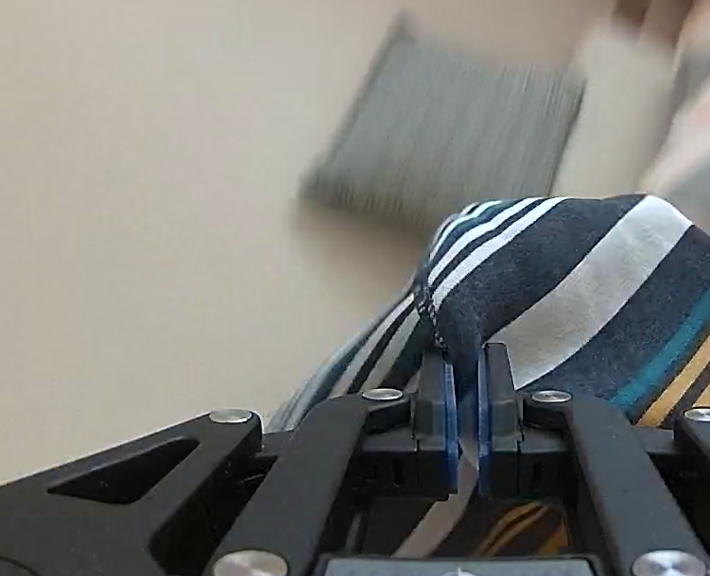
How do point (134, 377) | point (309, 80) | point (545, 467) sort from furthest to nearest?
point (309, 80)
point (134, 377)
point (545, 467)

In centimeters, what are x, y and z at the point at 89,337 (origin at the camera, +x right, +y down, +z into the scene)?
(-43.8, 8.9, 110.5)

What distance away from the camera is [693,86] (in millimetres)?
989

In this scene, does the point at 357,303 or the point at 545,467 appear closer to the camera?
the point at 545,467

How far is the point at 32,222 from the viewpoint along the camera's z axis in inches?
44.64

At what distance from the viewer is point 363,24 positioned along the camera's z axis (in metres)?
1.379

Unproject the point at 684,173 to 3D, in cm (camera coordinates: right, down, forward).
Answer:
(37.6, -12.7, 73.8)

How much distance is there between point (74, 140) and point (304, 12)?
53.0 cm

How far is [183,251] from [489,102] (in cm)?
59.1

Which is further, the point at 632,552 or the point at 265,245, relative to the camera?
the point at 265,245

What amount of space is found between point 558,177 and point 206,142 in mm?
628

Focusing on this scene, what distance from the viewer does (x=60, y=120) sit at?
119.2cm

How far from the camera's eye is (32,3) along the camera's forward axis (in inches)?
48.78

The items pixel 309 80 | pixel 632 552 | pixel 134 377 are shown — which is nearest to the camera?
pixel 632 552

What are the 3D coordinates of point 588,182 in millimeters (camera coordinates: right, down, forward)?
(397, -177, 1149)

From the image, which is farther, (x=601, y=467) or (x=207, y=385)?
(x=207, y=385)

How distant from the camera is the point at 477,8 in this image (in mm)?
1454

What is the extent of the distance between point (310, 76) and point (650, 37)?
87.4cm

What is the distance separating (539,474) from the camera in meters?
0.094

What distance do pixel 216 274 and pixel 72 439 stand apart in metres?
0.370

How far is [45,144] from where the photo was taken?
1176 mm

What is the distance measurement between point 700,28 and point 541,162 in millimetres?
365

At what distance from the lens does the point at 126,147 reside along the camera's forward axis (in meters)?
1.206
